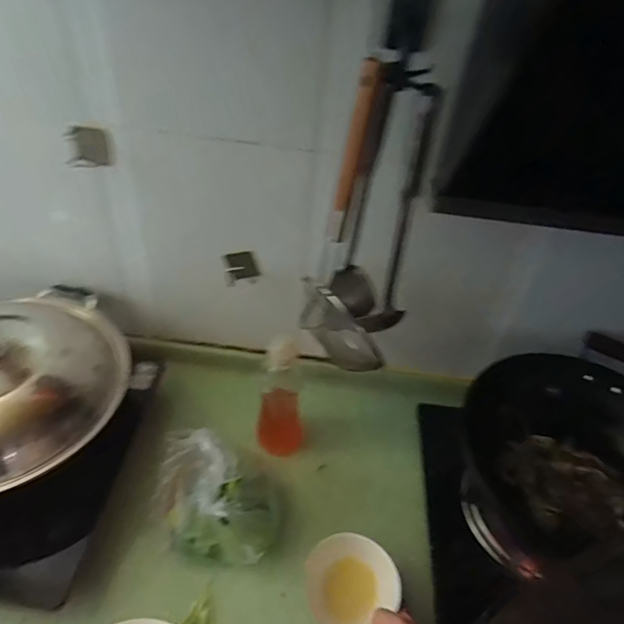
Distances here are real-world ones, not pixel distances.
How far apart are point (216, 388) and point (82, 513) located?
0.29 meters

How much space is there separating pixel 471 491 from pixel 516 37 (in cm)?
60.5

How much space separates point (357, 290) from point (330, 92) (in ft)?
0.97

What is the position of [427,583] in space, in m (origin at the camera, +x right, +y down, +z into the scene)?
(0.163, 0.386, 0.680)

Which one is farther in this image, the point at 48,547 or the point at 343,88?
the point at 48,547

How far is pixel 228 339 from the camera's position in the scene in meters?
0.84

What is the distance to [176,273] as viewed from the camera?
0.79 meters

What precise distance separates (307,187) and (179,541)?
50.1 cm

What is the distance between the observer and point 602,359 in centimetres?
79.9

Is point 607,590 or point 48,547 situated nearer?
point 607,590

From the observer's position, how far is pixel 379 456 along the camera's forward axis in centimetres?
80.2

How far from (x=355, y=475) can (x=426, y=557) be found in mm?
154

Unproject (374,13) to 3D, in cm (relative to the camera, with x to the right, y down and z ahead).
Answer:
(6.8, -32.7, 53.2)

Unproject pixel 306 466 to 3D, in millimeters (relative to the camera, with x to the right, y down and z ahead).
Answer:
(-9, 246, 765)

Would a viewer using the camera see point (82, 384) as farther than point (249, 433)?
No

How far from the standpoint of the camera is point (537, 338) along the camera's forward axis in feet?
2.96

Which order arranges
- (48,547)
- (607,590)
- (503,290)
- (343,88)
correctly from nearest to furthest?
(343,88)
(607,590)
(48,547)
(503,290)

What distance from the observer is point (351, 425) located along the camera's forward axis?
2.758 feet

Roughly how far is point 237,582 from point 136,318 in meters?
0.46

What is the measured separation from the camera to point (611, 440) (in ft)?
2.29

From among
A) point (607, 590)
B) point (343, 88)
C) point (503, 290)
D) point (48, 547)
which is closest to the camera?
point (343, 88)

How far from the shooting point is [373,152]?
57.3 centimetres

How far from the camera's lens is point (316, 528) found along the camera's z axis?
71.0cm
